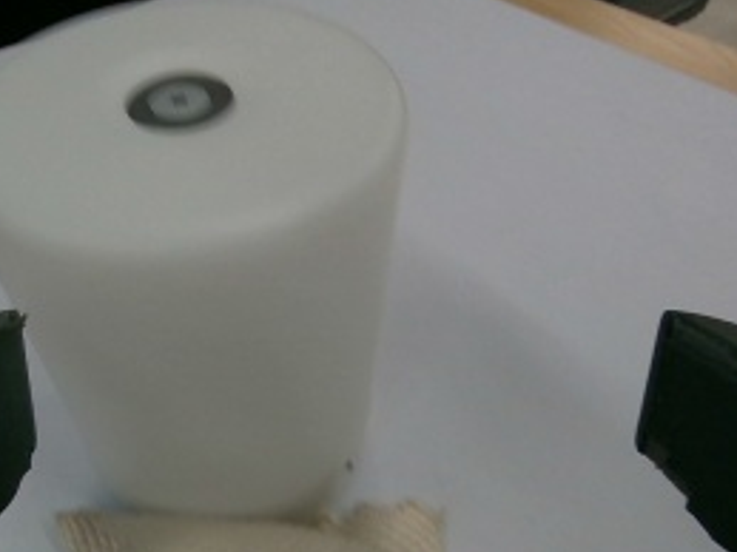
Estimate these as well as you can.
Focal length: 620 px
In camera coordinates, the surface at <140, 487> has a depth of 15.6cm.
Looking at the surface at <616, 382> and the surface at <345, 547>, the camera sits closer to the surface at <345, 547>.
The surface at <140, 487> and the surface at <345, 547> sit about 5.6cm from each other.
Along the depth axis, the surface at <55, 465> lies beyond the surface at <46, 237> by 8.5cm.
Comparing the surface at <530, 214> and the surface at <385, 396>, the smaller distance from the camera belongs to the surface at <385, 396>.
